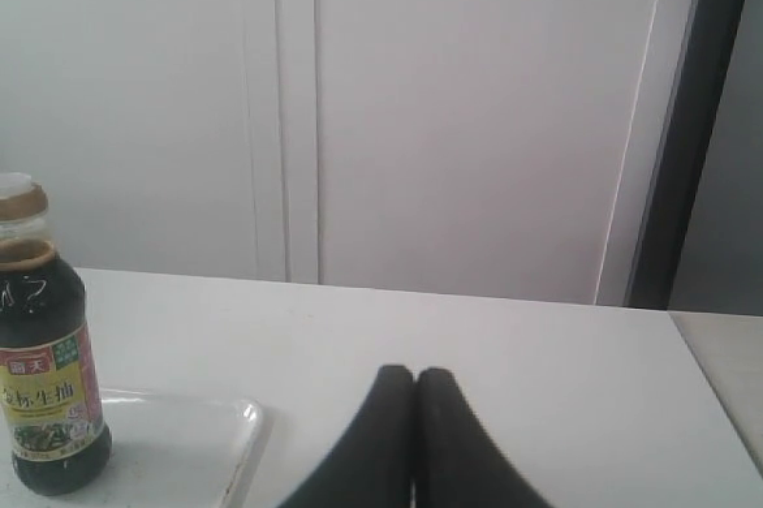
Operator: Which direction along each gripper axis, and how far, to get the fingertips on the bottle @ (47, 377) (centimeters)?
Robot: left by 24.3 centimeters, then down by 16.3 centimeters, then forward by 27.8 centimeters
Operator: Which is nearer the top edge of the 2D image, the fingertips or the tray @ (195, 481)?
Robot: the fingertips
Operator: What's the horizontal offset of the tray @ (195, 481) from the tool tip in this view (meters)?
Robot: left by 0.165 meters
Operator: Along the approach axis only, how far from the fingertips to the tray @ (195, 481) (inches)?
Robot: 12.0 inches
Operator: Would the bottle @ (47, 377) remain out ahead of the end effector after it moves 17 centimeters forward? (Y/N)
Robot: Y
